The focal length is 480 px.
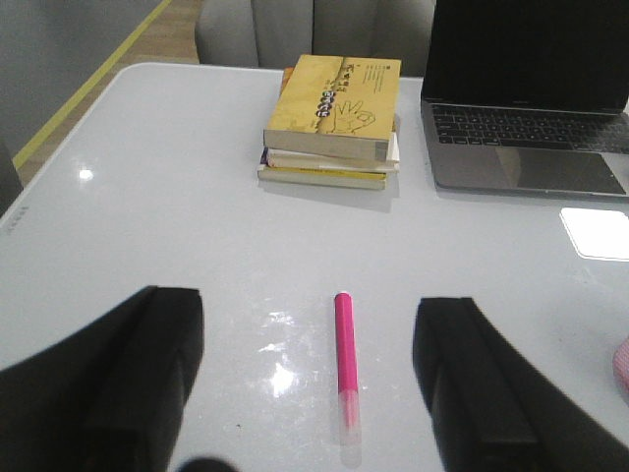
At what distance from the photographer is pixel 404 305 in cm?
44.9

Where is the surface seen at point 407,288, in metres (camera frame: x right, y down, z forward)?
(0.089, 0.072, 0.465)

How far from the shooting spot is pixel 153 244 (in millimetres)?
498

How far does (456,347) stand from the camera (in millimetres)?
90

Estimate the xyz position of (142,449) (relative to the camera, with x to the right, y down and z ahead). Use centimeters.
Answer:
(-2.5, 3.4, 7.1)

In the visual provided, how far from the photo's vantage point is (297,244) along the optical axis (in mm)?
505

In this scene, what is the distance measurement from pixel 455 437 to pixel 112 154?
2.014 feet

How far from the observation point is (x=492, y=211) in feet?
1.82

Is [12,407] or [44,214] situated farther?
[44,214]

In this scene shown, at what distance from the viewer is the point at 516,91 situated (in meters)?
0.72

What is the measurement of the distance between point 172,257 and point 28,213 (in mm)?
177

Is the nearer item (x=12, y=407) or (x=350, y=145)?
(x=12, y=407)

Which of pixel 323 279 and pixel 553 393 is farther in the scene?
pixel 323 279

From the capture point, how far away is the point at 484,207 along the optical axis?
559 mm

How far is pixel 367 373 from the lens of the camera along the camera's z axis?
1.297 ft

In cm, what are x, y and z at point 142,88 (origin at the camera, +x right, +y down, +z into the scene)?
(-26.6, -19.3, 74.8)

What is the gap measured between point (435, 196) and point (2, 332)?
1.498ft

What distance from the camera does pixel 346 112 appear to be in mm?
580

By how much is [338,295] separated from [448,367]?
354mm

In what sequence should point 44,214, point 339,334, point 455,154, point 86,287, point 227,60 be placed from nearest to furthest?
point 339,334, point 86,287, point 44,214, point 455,154, point 227,60

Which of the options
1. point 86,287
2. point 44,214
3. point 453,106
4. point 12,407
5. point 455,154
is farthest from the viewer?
point 453,106

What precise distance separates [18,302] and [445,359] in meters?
0.46

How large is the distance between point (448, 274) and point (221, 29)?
69.1cm
